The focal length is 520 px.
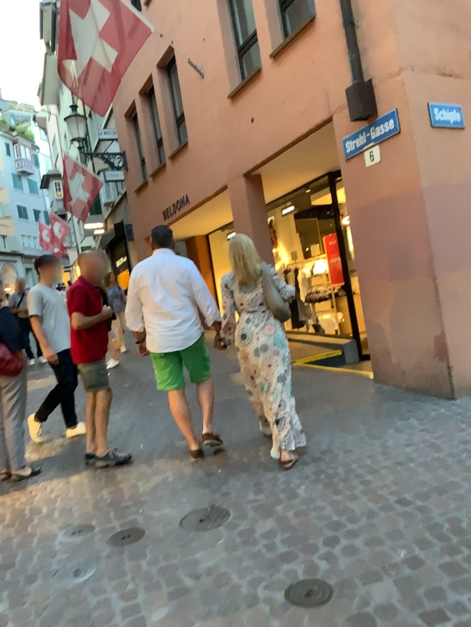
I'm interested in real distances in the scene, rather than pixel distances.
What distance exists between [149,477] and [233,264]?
1.64 meters

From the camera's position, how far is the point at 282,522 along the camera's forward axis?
2.77m

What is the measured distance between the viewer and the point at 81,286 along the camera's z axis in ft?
13.7

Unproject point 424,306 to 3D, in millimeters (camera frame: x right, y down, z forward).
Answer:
(1644, -4, 4520)

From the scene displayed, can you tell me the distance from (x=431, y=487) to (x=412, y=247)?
2.29 metres

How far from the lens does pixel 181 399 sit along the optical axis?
398 centimetres

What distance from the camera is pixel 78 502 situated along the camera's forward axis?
11.3 feet

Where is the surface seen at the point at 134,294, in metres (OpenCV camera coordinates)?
(-0.75, -0.10, 3.91)

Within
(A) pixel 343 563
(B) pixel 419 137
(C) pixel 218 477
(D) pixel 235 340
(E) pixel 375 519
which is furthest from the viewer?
(B) pixel 419 137

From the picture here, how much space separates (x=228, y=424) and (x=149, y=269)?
170cm

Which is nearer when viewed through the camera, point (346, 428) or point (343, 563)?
point (343, 563)

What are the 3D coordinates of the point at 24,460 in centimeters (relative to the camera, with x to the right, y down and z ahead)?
(-171, 126, 426)

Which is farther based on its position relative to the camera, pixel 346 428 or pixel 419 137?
pixel 419 137

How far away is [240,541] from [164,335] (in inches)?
63.8

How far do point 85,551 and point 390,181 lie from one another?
3.76m

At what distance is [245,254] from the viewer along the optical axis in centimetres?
378

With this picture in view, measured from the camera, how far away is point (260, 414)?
367cm

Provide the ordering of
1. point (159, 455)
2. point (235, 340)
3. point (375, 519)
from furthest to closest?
point (159, 455) → point (235, 340) → point (375, 519)

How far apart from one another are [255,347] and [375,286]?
182cm

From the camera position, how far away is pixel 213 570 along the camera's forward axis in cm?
240

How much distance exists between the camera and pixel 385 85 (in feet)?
15.1

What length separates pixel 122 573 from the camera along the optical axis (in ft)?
8.21

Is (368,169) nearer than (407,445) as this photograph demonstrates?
No
